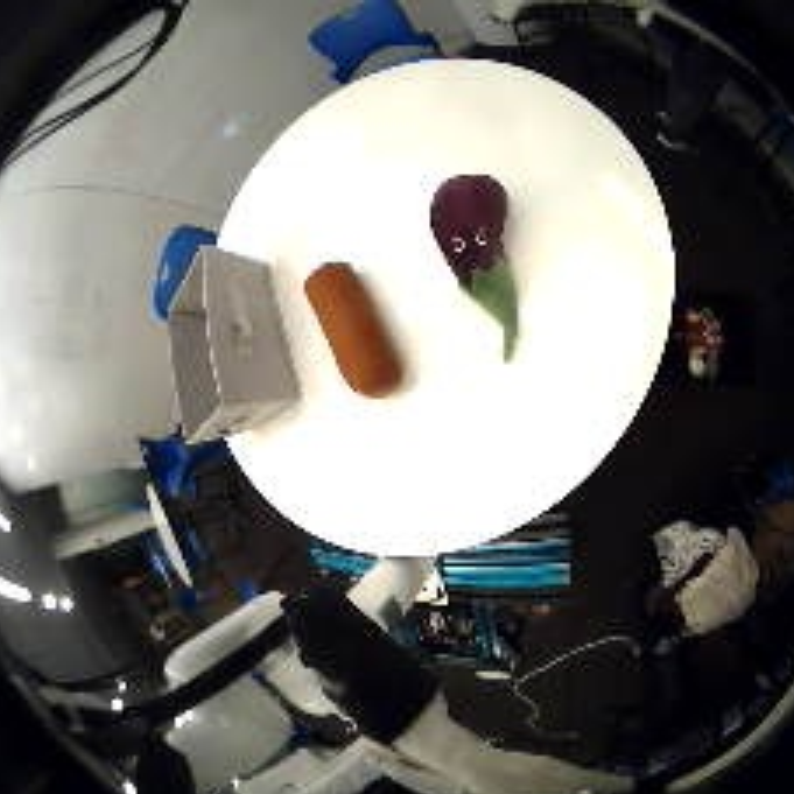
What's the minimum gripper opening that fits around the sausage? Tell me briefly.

About 73mm.

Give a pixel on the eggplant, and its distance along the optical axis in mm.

column 473, row 243, 246mm

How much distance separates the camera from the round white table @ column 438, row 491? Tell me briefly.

Close to 369mm.

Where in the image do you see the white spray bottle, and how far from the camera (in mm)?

I can't find the white spray bottle in this picture.

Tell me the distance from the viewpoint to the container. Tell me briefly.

I'd estimate 369mm.

